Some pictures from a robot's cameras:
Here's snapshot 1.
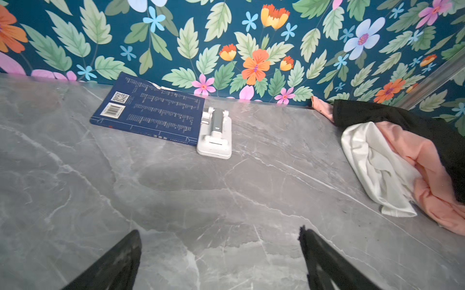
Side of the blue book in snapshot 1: left.
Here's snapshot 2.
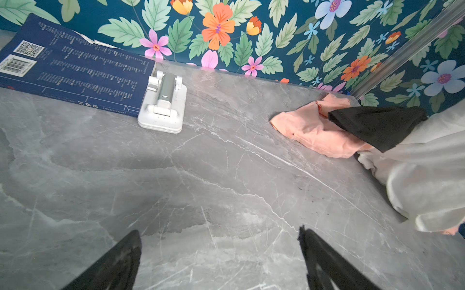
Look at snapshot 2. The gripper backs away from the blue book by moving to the right.
